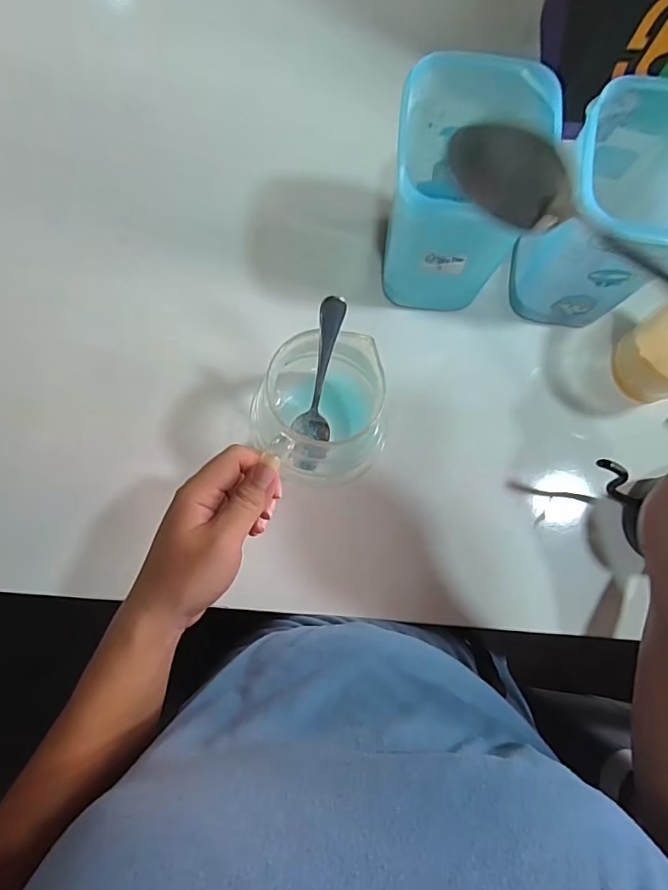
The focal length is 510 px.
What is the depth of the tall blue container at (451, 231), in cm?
38.5
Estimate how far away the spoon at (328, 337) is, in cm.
35.8
